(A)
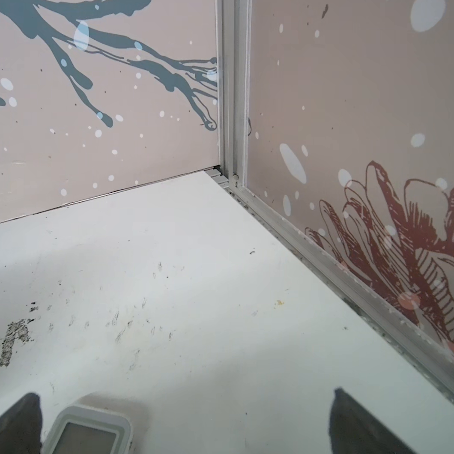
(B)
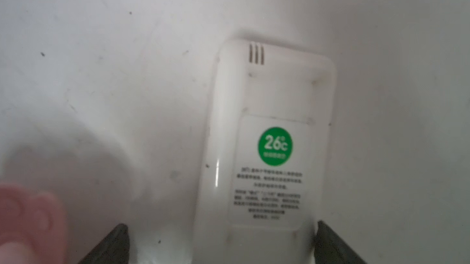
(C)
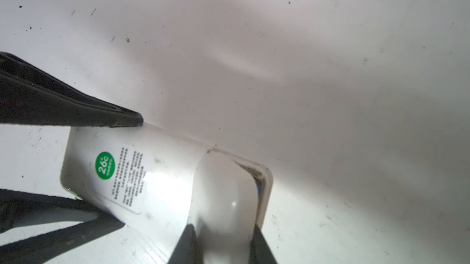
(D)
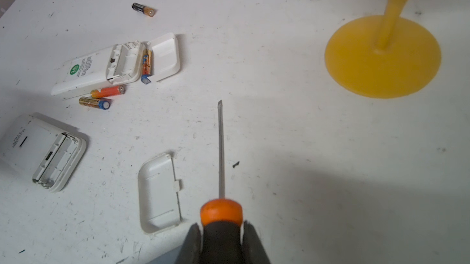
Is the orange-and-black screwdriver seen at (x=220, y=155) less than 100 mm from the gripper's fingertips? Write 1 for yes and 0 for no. 1
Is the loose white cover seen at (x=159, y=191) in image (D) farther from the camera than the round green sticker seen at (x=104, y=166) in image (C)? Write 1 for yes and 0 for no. 1
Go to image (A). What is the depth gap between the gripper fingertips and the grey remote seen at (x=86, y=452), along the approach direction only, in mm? ~39 mm
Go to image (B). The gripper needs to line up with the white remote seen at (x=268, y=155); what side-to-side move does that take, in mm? right: 21 mm
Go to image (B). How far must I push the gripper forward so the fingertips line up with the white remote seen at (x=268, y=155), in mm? ~12 mm
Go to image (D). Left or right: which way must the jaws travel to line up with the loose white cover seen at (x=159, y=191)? left
